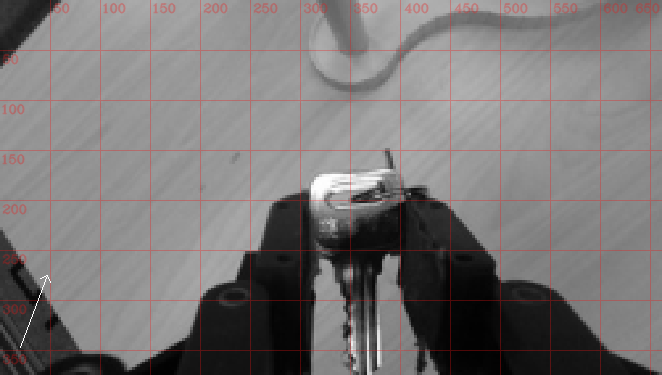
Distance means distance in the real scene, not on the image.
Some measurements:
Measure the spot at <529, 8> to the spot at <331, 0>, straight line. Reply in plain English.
In the real scene, the spot at <529, 8> and the spot at <331, 0> are separated by 13.0 cm, point to point.
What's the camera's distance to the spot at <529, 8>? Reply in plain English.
The spot at <529, 8> sits 26.0 cm from the camera.
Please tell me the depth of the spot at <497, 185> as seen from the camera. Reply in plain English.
The image puts the spot at <497, 185> at a depth of 26.4 cm.
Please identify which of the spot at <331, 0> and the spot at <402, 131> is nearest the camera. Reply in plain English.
Of the spot at <402, 131> and the spot at <331, 0>, the one nearer the lens is the spot at <331, 0>.
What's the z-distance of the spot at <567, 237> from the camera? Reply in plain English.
The range from the camera to the spot at <567, 237> is 25.3 cm.
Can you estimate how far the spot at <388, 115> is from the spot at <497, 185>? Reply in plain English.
A straight line from the spot at <497, 185> to the spot at <388, 115> would be 8.2 cm long.
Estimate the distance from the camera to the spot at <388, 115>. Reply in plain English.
The camera is separated from the spot at <388, 115> by 28.1 cm.
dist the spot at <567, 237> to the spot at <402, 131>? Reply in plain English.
Straight-line distance, the spot at <567, 237> to the spot at <402, 131>: 11.9 cm.
